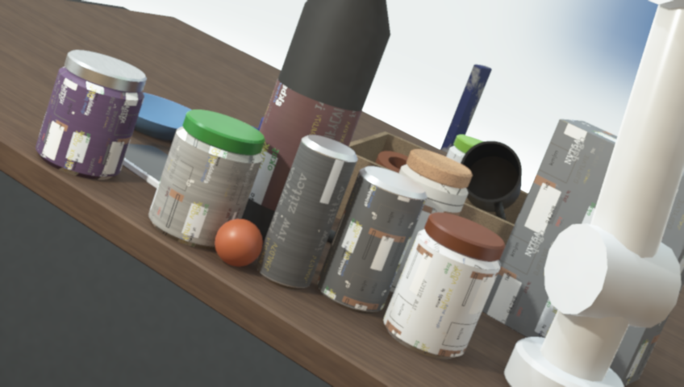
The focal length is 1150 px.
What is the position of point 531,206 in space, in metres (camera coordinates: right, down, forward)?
(0.189, 0.013, 1.140)

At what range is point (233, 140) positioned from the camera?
102.1 centimetres

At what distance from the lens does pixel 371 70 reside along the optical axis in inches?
42.85

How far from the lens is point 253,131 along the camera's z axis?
3.510ft

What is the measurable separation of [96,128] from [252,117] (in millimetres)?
546

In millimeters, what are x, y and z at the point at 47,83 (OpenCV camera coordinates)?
(-361, -135, 1409)

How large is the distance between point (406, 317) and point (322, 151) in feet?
0.531

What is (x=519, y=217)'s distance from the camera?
1.147 metres

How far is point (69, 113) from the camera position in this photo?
1.099 m

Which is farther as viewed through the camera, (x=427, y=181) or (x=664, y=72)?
(x=427, y=181)

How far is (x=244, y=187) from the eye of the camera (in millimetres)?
1047

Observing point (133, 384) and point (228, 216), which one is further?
point (133, 384)

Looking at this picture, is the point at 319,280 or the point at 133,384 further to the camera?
the point at 133,384

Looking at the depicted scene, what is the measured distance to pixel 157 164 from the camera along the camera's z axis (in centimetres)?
122.2

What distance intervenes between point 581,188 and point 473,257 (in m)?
0.190

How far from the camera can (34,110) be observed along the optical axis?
1.278 metres

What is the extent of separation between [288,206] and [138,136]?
373 mm
